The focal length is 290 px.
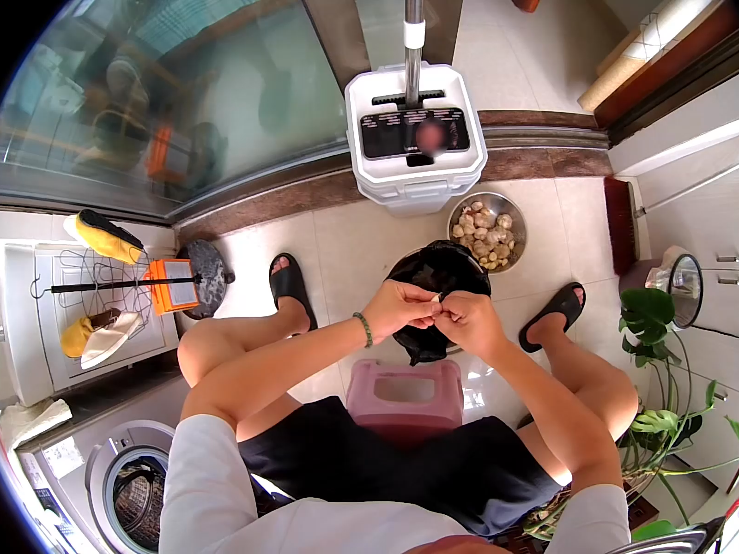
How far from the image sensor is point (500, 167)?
2.530 feet

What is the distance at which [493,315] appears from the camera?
1.196 ft

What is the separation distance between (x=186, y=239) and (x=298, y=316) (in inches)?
23.31

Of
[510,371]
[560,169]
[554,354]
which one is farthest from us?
[560,169]

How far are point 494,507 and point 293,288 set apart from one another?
0.768 meters

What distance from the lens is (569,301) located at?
70.4 cm

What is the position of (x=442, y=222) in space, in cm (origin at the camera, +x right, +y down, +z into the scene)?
(20.8, -15.8, 79.5)

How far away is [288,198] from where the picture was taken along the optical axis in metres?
0.876

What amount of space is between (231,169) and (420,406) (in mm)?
971

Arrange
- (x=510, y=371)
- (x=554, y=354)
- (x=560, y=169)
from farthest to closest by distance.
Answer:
(x=560, y=169), (x=554, y=354), (x=510, y=371)

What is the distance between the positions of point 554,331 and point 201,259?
114.9cm

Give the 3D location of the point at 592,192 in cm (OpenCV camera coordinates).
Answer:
(76.9, -31.0, 73.2)

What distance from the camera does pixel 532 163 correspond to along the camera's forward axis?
75.1 cm

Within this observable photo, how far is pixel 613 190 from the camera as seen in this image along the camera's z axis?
690 millimetres

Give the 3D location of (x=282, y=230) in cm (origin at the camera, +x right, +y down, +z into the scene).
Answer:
(-29.0, -15.5, 90.6)

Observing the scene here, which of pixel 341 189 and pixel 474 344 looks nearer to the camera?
pixel 474 344

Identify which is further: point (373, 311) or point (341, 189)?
point (341, 189)

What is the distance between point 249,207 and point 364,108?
0.644 m

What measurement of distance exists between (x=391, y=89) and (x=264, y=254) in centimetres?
70.1

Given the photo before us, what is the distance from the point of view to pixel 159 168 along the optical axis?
2.570 feet

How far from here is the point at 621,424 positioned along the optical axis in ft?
0.821

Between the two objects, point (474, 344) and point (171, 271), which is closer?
point (474, 344)

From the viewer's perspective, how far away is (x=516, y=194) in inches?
30.01
